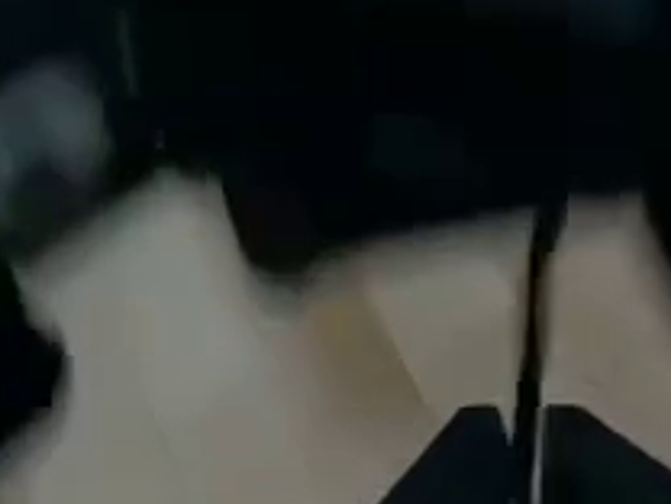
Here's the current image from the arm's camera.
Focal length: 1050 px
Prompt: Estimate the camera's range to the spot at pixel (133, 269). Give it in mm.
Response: Roughly 438 millimeters from the viewpoint.

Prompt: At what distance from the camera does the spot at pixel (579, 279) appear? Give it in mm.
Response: Estimated at 336 millimeters.

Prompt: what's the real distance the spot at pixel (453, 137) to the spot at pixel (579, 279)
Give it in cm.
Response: That's roughly 22.7 centimeters.

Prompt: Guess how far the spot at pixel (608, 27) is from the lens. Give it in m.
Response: 0.108 meters from the camera.

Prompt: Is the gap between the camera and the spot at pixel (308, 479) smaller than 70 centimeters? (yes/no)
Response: yes

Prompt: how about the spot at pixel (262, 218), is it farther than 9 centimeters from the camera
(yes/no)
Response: yes

